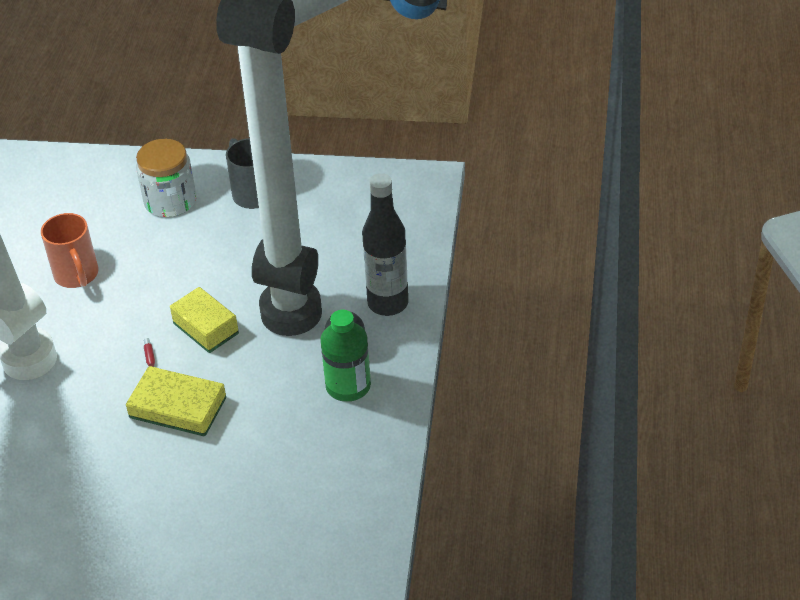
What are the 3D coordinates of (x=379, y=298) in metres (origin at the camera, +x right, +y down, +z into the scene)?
(-0.029, -0.002, 2.101)

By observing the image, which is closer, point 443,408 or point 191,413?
point 191,413

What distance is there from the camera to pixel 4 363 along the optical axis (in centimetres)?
204.6

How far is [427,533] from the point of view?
290.3 centimetres

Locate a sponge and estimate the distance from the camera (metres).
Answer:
[176,401], 1.988 metres

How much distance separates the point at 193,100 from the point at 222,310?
6.237ft

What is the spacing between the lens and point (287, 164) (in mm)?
1911

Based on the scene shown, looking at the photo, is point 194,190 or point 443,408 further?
point 443,408

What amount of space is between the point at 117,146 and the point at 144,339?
0.45 metres

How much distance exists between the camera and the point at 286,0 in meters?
1.75

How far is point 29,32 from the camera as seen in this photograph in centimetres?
413.1

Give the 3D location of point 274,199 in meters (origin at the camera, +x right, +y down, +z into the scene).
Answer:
(-0.165, -0.132, 1.940)

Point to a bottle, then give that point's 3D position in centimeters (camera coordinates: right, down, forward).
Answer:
(345, 358), at (-7.2, 7.7, 195.1)

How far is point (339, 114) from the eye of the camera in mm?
3803

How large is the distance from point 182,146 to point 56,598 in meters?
0.75

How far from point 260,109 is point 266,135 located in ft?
0.13

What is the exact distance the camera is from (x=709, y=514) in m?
2.91

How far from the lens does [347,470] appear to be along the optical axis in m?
1.93

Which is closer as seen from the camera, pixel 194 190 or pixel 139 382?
pixel 139 382
